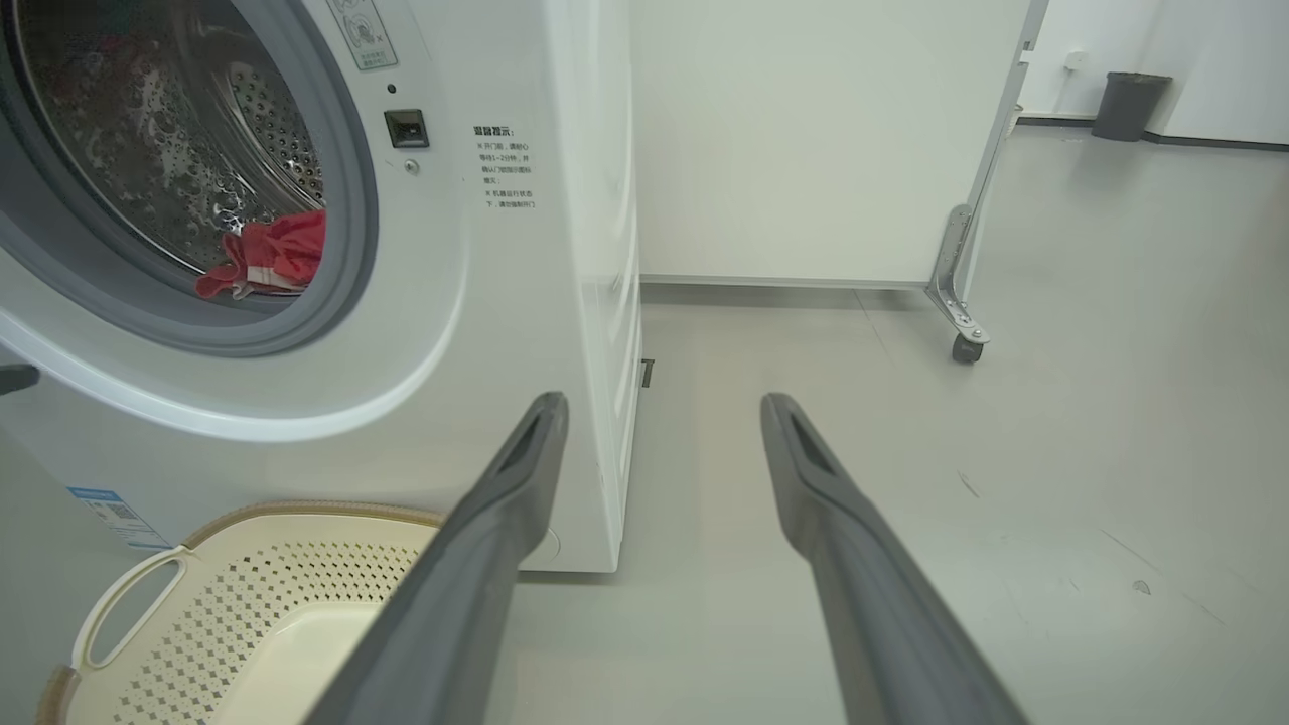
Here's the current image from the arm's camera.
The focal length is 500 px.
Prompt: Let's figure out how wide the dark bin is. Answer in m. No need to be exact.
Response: 0.22 metres.

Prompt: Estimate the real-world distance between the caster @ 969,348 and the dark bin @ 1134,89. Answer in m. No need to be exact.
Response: 2.29 metres.

